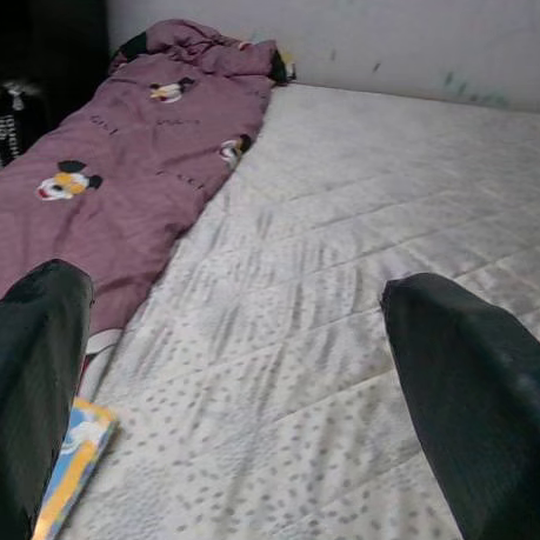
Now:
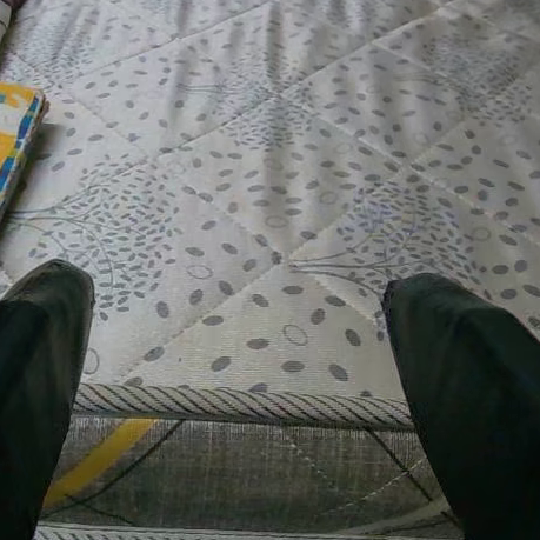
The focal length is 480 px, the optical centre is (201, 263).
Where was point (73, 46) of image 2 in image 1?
[149, 362]
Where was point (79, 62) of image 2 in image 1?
[149, 377]
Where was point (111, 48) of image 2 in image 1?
[170, 368]
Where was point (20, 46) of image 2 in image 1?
[120, 356]
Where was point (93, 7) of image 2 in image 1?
[170, 328]
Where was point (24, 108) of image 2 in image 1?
[105, 427]
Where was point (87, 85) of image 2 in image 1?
[148, 398]
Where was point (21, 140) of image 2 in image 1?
[99, 449]
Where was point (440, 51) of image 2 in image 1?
[379, 412]
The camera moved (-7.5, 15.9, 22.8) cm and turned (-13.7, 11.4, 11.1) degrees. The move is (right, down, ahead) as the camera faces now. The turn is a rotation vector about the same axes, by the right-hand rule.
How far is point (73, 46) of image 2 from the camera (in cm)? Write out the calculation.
Same point in image 1: (149, 362)
Lens distortion: small
With the camera's turn undone = (149, 362) rotated by (13.7, -11.4, -11.1) degrees = (61, 265)
Disparity in y = 265 − 46 = 219 px
Pixels from centre = 265 − 263 = 2 px
Depth = (focal length × move down − pixels from centre × move ahead) ÷ disparity = (480 × 15.9 − 2 × 22.8) ÷ 219 = (7632 − 45.6) ÷ 219 = 7586.4 ÷ 219 = 34.6 cm
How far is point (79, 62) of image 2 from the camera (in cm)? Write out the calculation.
Same point in image 1: (149, 377)
Lens distortion: small
With the camera's turn undone = (149, 377) rotated by (13.7, -11.4, -11.1) degrees = (65, 280)
Disparity in y = 280 − 62 = 218 px
Pixels from centre = 280 − 263 = 17 px
Depth = (focal length × move down − pixels from centre × move ahead) ÷ disparity = (480 × 15.9 − 17 × 22.8) ÷ 218 = (7632 − 387.6) ÷ 218 = 7244.4 ÷ 218 = 33.2 cm
